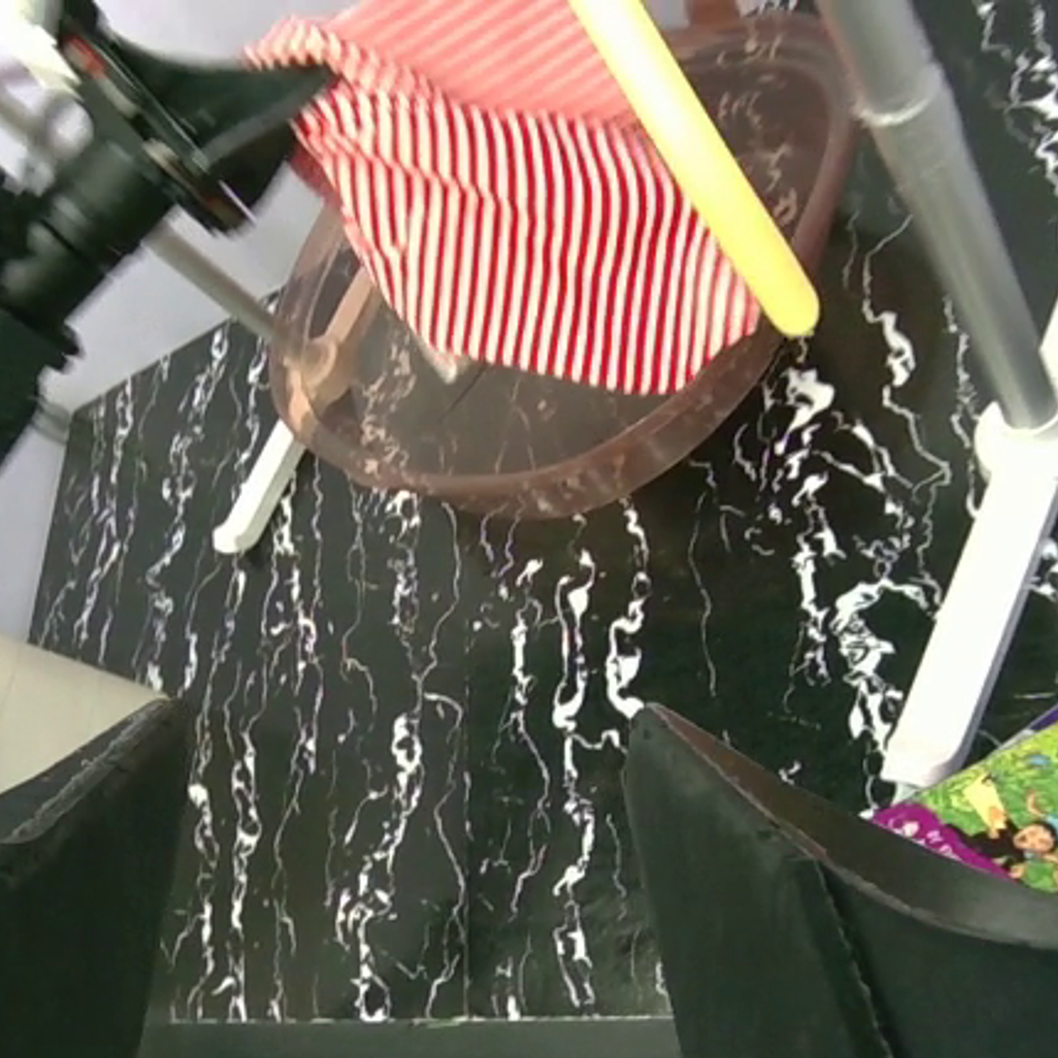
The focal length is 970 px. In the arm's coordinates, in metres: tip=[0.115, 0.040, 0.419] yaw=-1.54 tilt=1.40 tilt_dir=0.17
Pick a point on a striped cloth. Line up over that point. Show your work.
Striped cloth: at (516, 220)
Going straight down, the gripper lands at: (962, 967)
Error right in the image: about -0.077 m
Error up in the image: about 0.337 m
Image right, in the arm's axes = (cos(yaw), sin(yaw)) = (cos(-1.54), sin(-1.54)) = (0.031, -1.000)
Image up, in the arm's axes = (-sin(yaw), cos(yaw)) = (1.000, 0.031)
Move = error right * image right + error up * image up = -0.077 * (0.031, -1.000) + 0.337 * (1.000, 0.031) = (0.335, 0.087) m
Target = tip + move = (0.115, 0.040) + (0.335, 0.087) = (0.450, 0.127) m
Length of the move = sqrt(0.335^2 + 0.087^2) = 0.346 m
Lined up before moving (within 0.02 m)? 0.346 >= 0.02, so no
